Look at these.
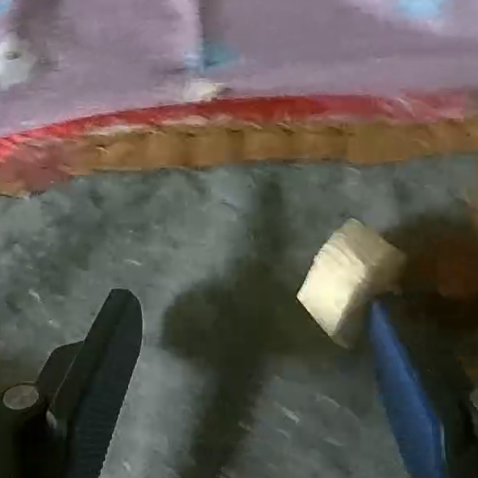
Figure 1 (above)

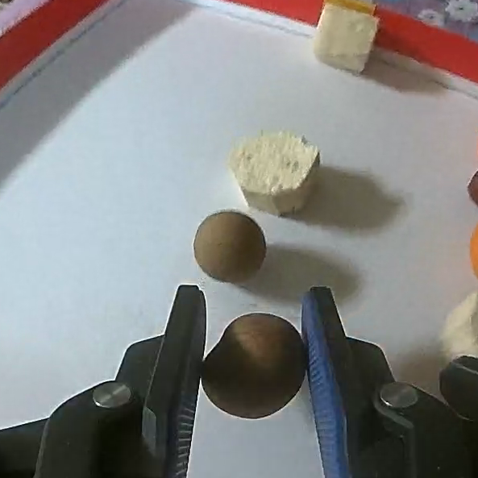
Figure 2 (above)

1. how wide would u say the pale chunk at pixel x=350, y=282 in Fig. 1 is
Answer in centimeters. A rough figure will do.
2 centimetres
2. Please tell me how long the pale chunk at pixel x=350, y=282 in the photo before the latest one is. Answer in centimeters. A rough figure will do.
3 centimetres
